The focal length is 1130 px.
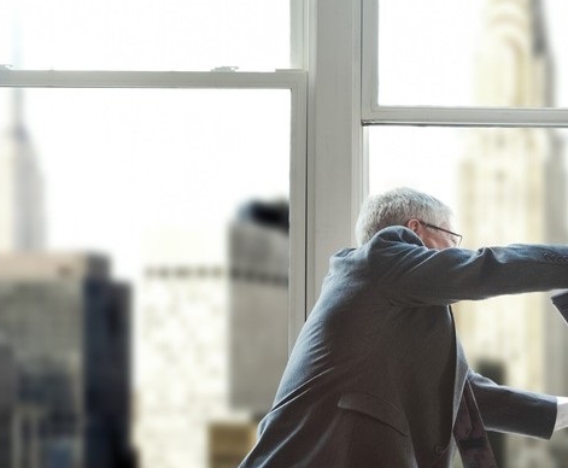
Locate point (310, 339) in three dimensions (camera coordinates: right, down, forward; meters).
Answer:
(0.05, 0.22, 2.31)

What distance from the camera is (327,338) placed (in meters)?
2.27

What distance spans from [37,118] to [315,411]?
4.50ft

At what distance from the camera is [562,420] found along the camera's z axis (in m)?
2.66

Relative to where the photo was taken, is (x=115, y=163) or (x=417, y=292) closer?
(x=417, y=292)

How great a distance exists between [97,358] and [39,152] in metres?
0.59

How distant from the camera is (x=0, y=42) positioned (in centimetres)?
316

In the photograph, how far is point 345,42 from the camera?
308 centimetres

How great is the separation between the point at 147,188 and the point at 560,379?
124 centimetres

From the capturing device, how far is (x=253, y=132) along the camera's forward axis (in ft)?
10.3

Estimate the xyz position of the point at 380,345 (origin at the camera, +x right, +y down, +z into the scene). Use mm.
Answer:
(193, 222, 2249)

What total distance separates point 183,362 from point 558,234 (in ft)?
3.55

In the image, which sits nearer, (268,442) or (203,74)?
(268,442)

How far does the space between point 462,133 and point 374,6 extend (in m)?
0.42

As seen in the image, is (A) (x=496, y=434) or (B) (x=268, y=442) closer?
(B) (x=268, y=442)

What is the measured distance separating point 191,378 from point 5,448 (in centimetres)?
54

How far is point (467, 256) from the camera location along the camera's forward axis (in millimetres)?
2190

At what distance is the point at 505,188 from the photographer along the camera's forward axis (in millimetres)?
3109

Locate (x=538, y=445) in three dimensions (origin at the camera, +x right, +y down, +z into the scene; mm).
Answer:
(704, 585, 3096)

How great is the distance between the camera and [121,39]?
3167 millimetres

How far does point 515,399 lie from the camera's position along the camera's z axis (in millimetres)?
2648
